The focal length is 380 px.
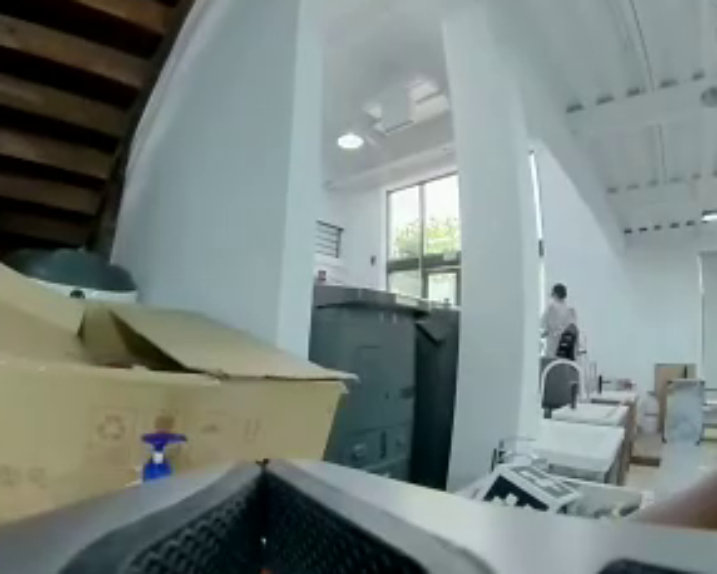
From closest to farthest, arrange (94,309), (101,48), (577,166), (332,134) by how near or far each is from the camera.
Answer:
1. (94,309)
2. (101,48)
3. (577,166)
4. (332,134)

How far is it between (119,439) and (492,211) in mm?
1403

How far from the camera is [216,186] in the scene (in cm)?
110.9

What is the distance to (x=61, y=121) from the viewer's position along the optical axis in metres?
1.286

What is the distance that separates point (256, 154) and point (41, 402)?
32.99 inches

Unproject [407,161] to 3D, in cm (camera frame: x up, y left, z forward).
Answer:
(142.4, -59.1, 433.3)

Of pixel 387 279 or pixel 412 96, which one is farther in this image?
pixel 387 279

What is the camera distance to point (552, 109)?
2582 mm

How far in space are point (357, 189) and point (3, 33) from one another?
3.961 meters

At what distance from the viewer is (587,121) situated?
2727 mm

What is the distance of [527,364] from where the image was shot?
1.307 m

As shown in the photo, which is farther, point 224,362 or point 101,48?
point 101,48

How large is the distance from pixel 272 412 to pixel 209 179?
0.932m

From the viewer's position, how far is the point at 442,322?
1662mm

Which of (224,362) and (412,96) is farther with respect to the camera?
(412,96)

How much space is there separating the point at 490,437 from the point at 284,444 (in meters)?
1.022

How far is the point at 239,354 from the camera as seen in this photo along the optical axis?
56.6 centimetres

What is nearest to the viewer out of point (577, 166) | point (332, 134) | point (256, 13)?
point (256, 13)

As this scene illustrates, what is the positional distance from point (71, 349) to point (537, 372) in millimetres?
1448

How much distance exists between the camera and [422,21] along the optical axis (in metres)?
2.546

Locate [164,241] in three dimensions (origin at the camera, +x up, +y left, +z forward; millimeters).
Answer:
(186, 771, 1373)

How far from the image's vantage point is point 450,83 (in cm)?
159.8

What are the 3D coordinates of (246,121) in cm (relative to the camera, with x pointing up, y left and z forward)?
(49.9, 31.3, 103.7)
